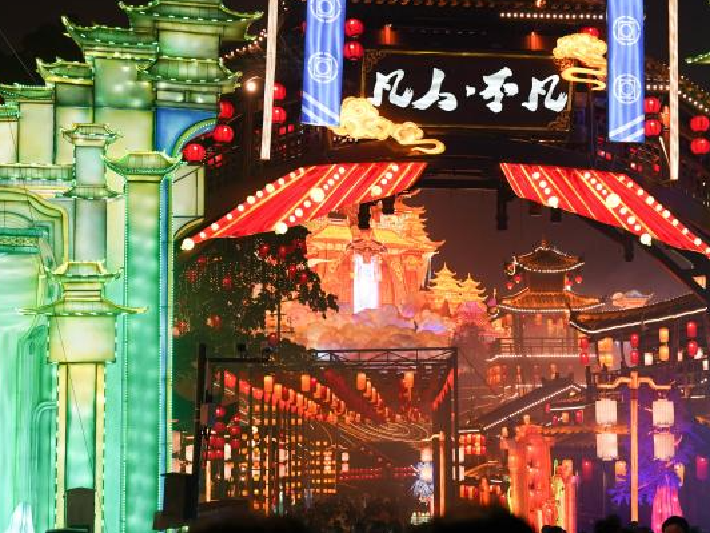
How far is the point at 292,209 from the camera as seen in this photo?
2142 cm

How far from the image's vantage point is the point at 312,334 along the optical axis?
223ft

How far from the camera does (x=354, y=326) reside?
66646 millimetres

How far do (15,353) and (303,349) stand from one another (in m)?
16.5

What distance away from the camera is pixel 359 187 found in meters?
21.4

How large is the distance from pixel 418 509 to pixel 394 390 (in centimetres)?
1722

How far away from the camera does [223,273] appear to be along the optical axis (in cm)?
3233

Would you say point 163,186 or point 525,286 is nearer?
point 163,186

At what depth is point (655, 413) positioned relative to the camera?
105 ft

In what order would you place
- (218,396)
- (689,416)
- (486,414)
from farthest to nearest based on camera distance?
(486,414)
(689,416)
(218,396)

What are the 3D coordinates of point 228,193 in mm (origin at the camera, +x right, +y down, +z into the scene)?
(-1607, -938, 21948)

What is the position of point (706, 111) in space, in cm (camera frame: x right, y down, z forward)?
(474, -209, 2283)

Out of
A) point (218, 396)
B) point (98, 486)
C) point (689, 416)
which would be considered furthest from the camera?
point (689, 416)

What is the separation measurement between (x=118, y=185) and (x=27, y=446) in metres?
3.39

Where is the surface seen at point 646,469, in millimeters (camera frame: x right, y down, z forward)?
(6657, 4637, 38802)

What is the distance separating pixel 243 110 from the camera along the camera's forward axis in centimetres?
2218

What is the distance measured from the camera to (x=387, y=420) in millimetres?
50274

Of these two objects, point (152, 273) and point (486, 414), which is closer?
point (152, 273)

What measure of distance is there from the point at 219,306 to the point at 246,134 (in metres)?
11.8

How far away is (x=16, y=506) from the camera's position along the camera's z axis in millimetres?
19949

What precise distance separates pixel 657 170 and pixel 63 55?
1435cm

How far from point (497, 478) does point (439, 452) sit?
8728mm

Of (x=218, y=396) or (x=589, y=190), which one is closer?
(x=589, y=190)
